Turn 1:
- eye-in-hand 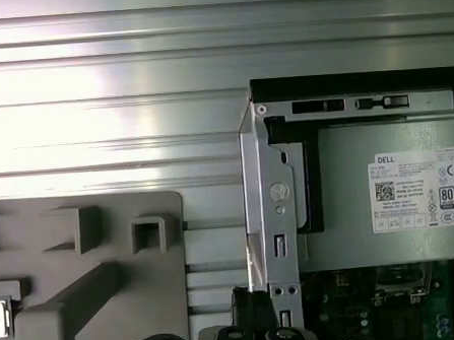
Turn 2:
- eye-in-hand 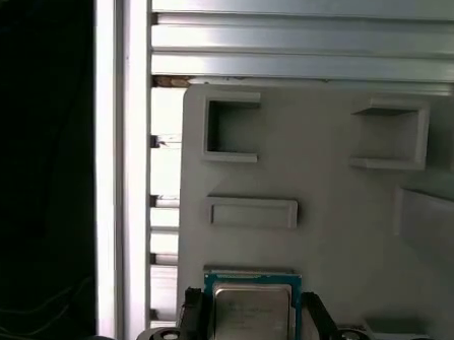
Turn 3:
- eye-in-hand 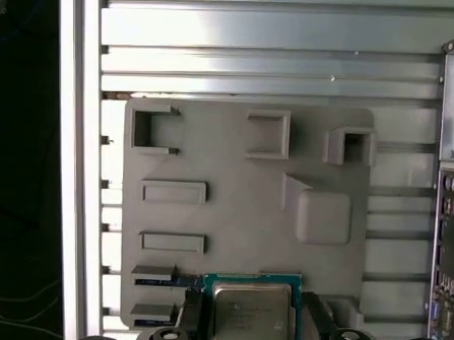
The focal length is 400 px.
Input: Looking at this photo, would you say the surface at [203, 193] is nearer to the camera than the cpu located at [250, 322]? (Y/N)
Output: N.
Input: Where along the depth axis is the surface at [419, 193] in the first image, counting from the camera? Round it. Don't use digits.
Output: Twenty-one centimetres.
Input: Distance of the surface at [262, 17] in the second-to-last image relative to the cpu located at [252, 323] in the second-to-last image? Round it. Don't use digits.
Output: Nineteen centimetres.
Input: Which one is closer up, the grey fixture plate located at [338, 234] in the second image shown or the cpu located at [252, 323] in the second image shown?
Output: The cpu.
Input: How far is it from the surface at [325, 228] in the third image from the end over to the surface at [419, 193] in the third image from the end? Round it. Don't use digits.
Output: Five centimetres.
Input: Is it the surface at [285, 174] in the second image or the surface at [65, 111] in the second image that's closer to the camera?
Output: The surface at [285, 174] in the second image.
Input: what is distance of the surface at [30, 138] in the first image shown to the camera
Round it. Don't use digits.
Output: Thirty-seven centimetres.
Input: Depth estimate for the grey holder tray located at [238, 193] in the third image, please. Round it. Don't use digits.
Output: Thirty-six centimetres.
